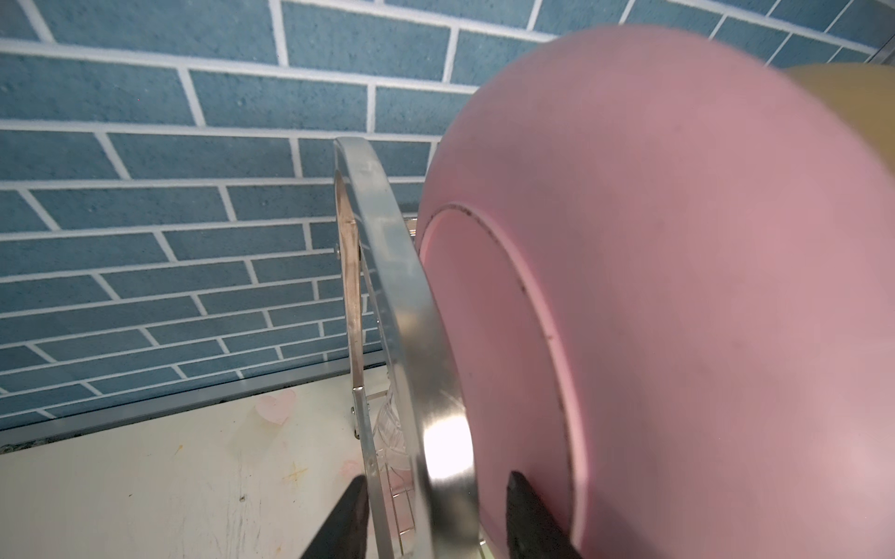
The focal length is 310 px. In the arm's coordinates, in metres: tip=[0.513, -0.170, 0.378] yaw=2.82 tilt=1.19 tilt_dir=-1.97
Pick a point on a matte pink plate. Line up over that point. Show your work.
Matte pink plate: at (678, 290)
Going straight down, the gripper lands at: (433, 487)
Offset right in the image: about 0.025 m
Offset up in the image: about 0.010 m
Image right, in the arm's axes = (cos(yaw), sin(yaw)) = (cos(2.82), sin(2.82)) = (-0.949, 0.316)
Image up, in the arm's axes = (-sin(yaw), cos(yaw)) = (-0.316, -0.949)
Move = offset right * image right + offset up * image up = 0.025 * (-0.949, 0.316) + 0.010 * (-0.316, -0.949) = (-0.027, -0.002) m
New position = tip + move = (0.513, -0.170) + (-0.027, -0.002) = (0.486, -0.172) m
Distance to move = sqrt((-0.027)^2 + (-0.002)^2) = 0.027 m
Lined up to begin with (within 0.02 m)? 0.027 >= 0.02, so no
